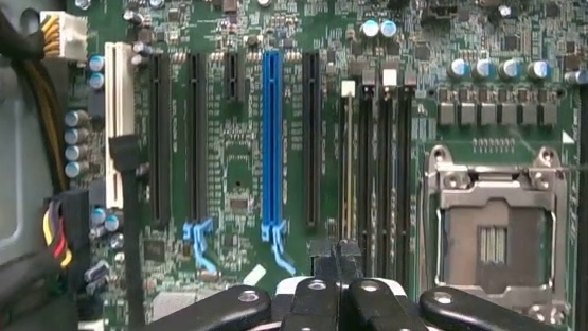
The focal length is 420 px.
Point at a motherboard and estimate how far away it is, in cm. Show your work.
Position in the image: (304, 111)
Edge pixels: (67, 152), (579, 141)
Span in the image = √((579 - 67)² + (152 - 141)²) = 512 px
True span ≈ 27.2 cm
Depth = focal length · true span / span in the image = 420 · 27.2 / 512 = 22.3 cm
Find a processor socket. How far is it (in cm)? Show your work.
Position in the image: (502, 213)
Edge pixels: (437, 234), (566, 233)
Span in the image = √((566 - 437)² + (234 - 233)²) = 129 px
True span ≈ 6.8 cm
Depth = focal length · true span / span in the image = 420 · 6.8 / 129 = 22.1 cm
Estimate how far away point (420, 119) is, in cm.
22.1
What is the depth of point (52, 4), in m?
0.228
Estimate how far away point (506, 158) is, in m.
0.219
